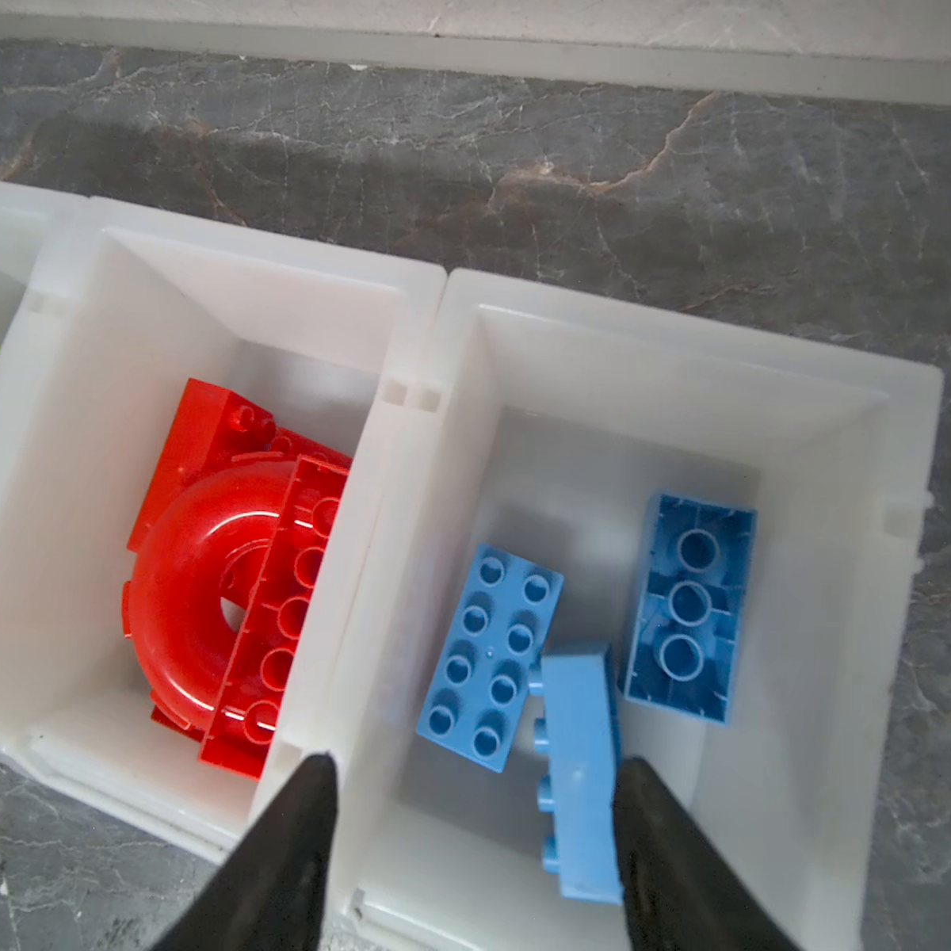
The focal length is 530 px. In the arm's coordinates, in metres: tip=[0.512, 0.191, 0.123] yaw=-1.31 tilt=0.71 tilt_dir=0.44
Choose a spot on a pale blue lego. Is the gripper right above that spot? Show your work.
Pale blue lego: at (579, 773)
Going straight down, the gripper lands at: (509, 700)
Offset right in the image ≈ 0.021 m
Offset up in the image ≈ -0.017 m
Image right, in the arm's axes = (cos(yaw), sin(yaw)) = (cos(-1.31), sin(-1.31)) = (0.258, -0.966)
Image up, in the arm's axes = (-sin(yaw), cos(yaw)) = (0.966, 0.258)
Move = offset right × image right + offset up × image up = 0.021 × (0.258, -0.966) + (-0.017) × (0.966, 0.258) = (-0.011, -0.025) m
Goal = tip + move = (0.512, 0.191) + (-0.011, -0.025) = (0.501, 0.166) m
Distance to move = √((-0.011)² + (-0.025)²) = 0.027 m
Lined up (within 0.02 m)? 0.027 ≥ 0.02, so no
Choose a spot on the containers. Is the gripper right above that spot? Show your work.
Containers: at (903, 460)
Going straight down, the gripper lands at: (509, 700)
Offset right in the image ≈ 0.095 m
Offset up in the image ≈ 0.056 m
Image right, in the arm's axes = (cos(yaw), sin(yaw)) = (cos(-1.31), sin(-1.31)) = (0.258, -0.966)
Image up, in the arm's axes = (-sin(yaw), cos(yaw)) = (0.966, 0.258)
Move = offset right × image right + offset up × image up = 0.095 × (0.258, -0.966) + 0.056 × (0.966, 0.258) = (0.079, -0.077) m
Goal = tip + move = (0.512, 0.191) + (0.079, -0.077) = (0.591, 0.114) m
Distance to move = √(0.079² + (-0.077)²) = 0.110 m
Lined up (within 0.02 m)? 0.110 ≥ 0.02, so no
